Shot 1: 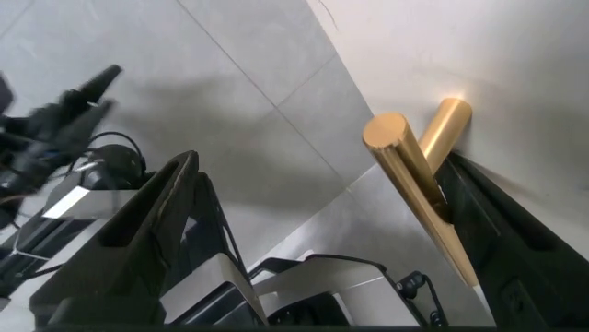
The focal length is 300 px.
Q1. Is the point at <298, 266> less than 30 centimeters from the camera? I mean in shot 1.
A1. No

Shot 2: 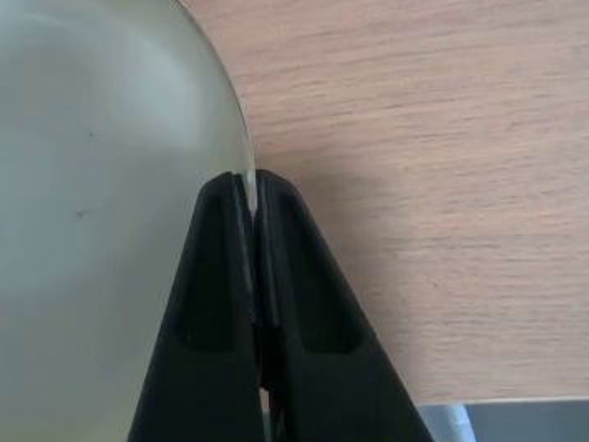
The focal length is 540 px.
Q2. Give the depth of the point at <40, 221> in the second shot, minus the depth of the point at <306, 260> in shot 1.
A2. -64.0 centimeters

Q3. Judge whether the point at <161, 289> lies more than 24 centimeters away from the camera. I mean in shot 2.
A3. No

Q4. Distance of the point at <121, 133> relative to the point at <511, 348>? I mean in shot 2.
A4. About 12.0 centimeters

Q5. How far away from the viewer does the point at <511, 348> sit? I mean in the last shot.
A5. About 15.8 centimeters

